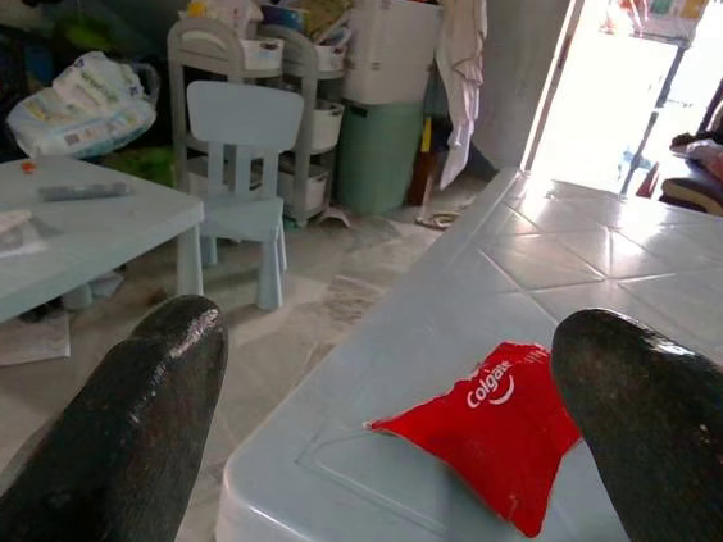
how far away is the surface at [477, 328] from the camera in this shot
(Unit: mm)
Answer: Roughly 386 mm
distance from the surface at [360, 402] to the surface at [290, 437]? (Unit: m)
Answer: Roughly 0.049 m
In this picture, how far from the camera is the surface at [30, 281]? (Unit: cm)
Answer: Roughly 84.7 cm
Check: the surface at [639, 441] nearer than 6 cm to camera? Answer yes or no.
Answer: No
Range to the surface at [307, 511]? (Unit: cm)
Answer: Roughly 22.3 cm
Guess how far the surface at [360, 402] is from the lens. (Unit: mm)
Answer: Roughly 291 mm
